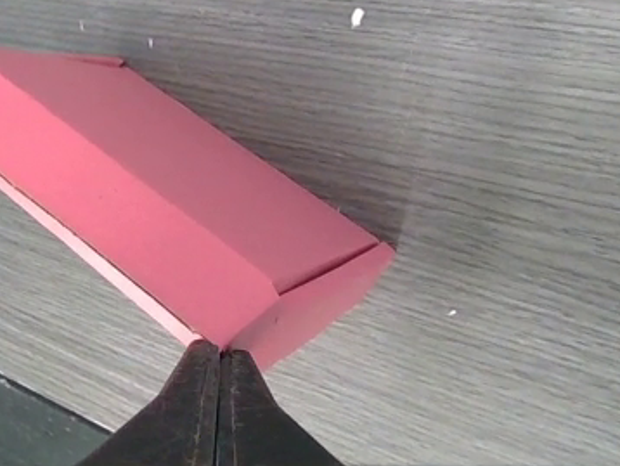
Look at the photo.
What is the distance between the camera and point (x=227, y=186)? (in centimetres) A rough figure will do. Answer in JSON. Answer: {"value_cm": 20}
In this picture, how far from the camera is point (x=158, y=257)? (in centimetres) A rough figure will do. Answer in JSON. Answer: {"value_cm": 16}
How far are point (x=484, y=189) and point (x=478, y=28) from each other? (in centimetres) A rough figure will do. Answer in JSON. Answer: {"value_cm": 5}
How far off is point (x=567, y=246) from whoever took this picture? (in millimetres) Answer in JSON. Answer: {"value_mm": 201}
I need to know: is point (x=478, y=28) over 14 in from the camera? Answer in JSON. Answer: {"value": false}
